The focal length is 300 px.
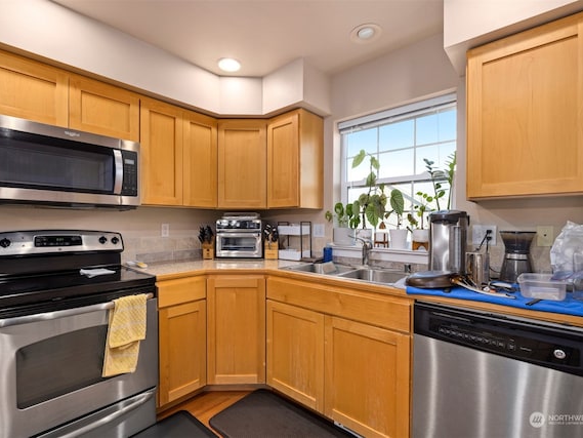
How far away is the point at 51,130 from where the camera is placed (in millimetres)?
1595

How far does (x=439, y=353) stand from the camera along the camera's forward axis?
1.35 metres

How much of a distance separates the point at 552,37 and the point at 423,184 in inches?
39.1

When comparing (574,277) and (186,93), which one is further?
(186,93)

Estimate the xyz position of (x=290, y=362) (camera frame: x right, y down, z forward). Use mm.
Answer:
(-11, 924, 1924)

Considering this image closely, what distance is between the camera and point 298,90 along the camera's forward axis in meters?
2.25

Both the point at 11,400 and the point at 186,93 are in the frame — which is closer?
the point at 11,400

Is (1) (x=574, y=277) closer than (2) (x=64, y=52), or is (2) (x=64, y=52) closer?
(1) (x=574, y=277)

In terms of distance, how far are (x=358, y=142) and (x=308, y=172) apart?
49cm

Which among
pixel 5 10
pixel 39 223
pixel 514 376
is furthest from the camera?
pixel 39 223

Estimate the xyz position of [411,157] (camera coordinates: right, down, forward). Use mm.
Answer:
(868, -449, 2220)

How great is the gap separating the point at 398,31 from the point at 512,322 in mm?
1782

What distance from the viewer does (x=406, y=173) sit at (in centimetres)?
223

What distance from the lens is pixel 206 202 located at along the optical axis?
7.97 ft

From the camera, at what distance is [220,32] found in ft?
6.30

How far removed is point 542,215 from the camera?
1598 mm

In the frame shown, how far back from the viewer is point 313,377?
1807 mm

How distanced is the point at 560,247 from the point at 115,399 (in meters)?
2.26

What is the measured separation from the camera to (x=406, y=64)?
83.6 inches

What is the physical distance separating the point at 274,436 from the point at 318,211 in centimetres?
161

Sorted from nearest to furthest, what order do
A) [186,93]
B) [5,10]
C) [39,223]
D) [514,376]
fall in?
[514,376] < [5,10] < [39,223] < [186,93]

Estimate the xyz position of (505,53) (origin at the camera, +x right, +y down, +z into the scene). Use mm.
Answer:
(1006, -779, 1459)

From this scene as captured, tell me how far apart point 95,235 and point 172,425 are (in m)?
1.29
